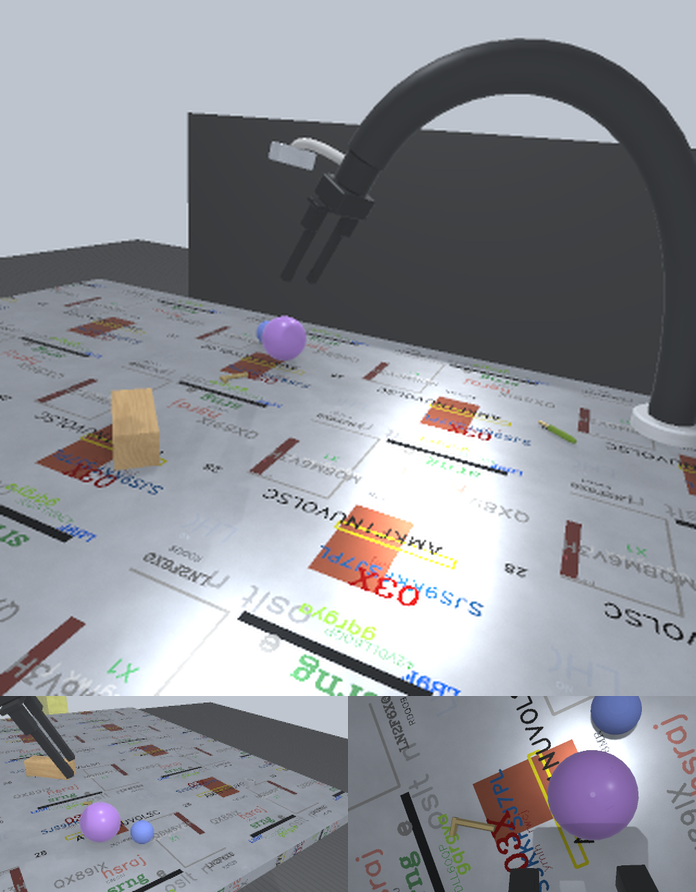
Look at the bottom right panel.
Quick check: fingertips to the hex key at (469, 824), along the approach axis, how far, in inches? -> 5.2
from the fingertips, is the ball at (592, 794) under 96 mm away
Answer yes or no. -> Yes.
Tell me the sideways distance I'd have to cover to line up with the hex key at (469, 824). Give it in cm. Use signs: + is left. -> 7.4
